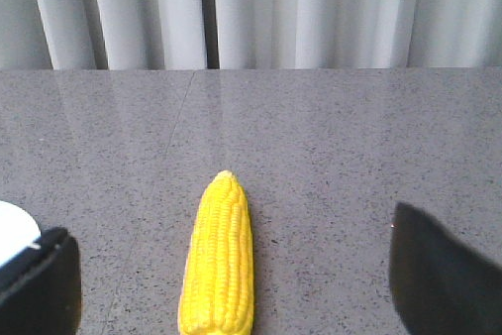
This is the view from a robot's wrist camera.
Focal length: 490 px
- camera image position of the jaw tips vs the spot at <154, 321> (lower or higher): higher
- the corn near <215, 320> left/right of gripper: left
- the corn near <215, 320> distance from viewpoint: 12.2 inches
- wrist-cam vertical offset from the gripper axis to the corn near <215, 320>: down by 6.1 inches
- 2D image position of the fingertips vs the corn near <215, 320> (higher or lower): higher
